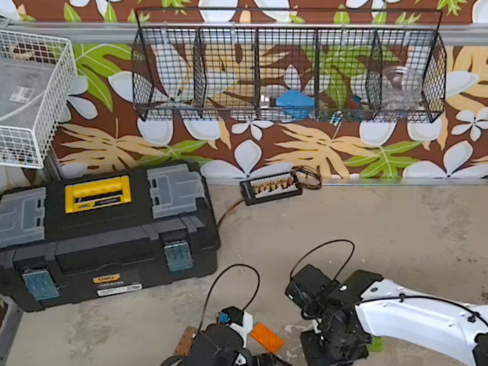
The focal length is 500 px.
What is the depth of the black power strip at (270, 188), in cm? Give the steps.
Real size ≈ 14.3 cm
Endpoints: (241, 194), (299, 181)
Apparent size = sqrt((299 - 241)^2 + (194 - 181)^2) = 59 px
Distance = focal length * real size / apparent size = 500 * 14.3 / 59 = 121.2 cm
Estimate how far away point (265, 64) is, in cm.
98.6
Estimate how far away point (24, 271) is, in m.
0.900
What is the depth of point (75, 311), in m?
1.011
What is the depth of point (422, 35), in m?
0.933
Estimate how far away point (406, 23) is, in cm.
95.3
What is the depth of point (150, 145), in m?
1.188
